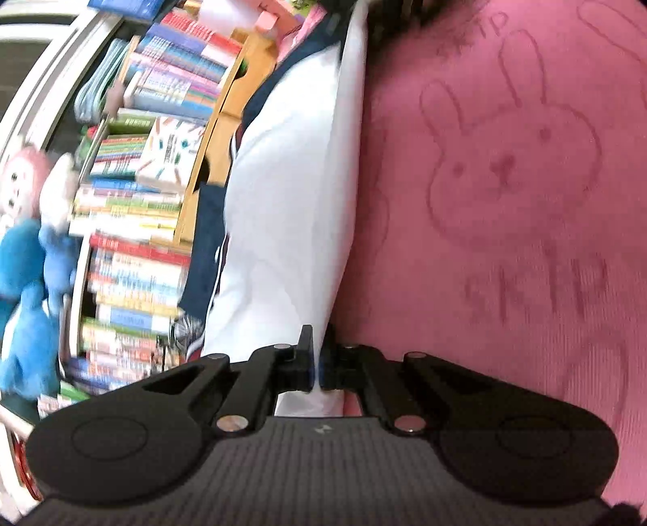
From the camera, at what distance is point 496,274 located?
0.257 ft

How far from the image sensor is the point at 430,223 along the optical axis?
104 mm

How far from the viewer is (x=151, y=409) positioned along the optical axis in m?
0.060

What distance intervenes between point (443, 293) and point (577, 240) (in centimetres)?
4.7

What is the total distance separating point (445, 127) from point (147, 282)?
451mm

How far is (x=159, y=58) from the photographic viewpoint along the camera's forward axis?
1.416 ft

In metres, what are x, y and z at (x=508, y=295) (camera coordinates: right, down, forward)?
(0.053, 0.010, 0.074)

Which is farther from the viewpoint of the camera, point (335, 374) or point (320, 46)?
point (320, 46)

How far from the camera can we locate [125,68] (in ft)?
1.361

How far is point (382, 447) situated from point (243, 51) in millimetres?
653

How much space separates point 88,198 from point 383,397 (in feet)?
1.792

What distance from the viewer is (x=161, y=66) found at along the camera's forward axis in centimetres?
42.7

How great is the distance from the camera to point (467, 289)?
0.085 metres

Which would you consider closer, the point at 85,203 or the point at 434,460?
the point at 434,460

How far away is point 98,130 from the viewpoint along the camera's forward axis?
1.320 feet

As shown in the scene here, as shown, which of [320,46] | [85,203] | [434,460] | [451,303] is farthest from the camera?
[85,203]

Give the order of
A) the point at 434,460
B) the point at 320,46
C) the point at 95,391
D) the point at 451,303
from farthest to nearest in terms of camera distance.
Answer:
the point at 95,391 → the point at 320,46 → the point at 451,303 → the point at 434,460

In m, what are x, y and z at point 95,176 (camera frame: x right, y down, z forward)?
(-0.398, -0.149, 0.404)

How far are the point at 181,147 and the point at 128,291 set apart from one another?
240 mm

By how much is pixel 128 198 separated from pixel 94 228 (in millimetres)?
79

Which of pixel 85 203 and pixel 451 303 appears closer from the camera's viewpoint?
pixel 451 303

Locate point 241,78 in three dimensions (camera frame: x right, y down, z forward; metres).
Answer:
(-0.148, -0.337, 0.467)

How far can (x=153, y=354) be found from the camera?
1.305 feet
